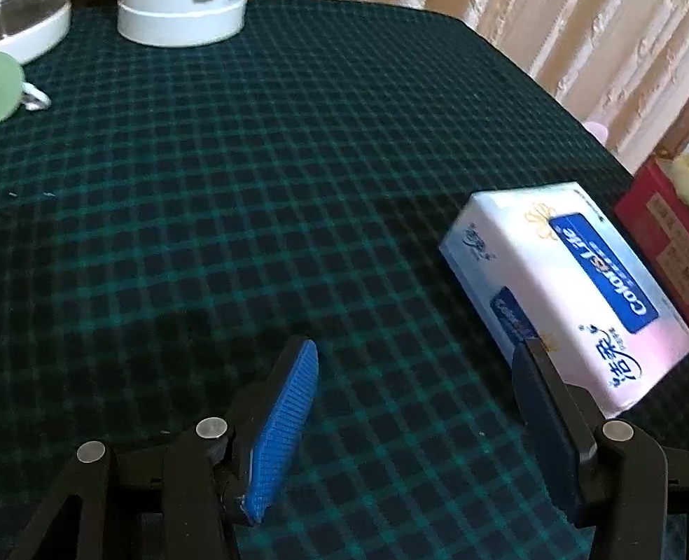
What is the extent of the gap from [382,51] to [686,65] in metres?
1.24

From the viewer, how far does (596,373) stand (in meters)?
0.15

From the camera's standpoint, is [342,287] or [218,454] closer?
[218,454]

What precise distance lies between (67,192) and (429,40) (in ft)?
1.34

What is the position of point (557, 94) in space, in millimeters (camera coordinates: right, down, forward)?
(518, -457, 902)

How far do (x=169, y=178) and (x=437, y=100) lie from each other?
23.9 cm

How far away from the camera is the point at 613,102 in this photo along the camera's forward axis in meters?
0.97

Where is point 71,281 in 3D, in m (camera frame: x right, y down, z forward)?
(-0.129, 0.004, 0.174)

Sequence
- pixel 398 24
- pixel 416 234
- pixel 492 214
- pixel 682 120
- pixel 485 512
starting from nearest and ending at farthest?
pixel 485 512 < pixel 492 214 < pixel 416 234 < pixel 398 24 < pixel 682 120

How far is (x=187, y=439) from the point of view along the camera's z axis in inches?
3.07

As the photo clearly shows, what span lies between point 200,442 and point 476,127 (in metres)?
0.33

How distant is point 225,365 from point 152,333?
0.04 metres

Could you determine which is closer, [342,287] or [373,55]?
[342,287]

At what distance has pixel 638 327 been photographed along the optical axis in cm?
16.2

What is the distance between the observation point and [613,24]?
0.76 m

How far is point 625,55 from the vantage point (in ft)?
2.78

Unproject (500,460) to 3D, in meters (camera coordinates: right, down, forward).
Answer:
(0.065, 0.081, 0.170)

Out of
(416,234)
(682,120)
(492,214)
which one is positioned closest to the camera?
(492,214)

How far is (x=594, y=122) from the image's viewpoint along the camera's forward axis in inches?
39.91

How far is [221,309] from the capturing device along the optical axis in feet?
0.61

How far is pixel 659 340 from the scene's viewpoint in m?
0.16

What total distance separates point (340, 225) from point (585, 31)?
36.12 inches
